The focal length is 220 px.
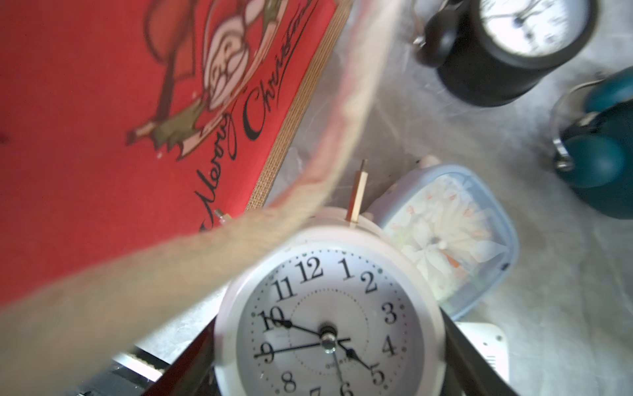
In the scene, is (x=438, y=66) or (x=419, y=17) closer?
(x=438, y=66)

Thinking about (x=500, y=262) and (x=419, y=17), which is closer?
(x=500, y=262)

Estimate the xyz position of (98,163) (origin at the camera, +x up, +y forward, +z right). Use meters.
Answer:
(0.011, 0.080, -0.078)

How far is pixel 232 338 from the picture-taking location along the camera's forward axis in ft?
0.24

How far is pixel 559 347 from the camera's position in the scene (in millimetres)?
186

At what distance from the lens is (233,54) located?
0.11 m

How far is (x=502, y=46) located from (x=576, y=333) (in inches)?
8.85

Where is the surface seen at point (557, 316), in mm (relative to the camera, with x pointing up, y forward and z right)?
(-94, 187, 205)

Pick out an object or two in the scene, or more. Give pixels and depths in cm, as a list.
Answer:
- bag [103,103]: 7.2 cm

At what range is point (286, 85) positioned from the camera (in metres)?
0.19

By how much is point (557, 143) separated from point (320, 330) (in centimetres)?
21.3

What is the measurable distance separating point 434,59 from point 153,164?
7.83 inches

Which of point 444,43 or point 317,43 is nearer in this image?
point 444,43

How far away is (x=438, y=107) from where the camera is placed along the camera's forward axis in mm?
195

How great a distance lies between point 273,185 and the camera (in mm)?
197

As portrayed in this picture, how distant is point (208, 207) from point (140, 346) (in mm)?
151

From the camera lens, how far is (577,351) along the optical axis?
18.6 centimetres

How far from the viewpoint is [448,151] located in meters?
0.19
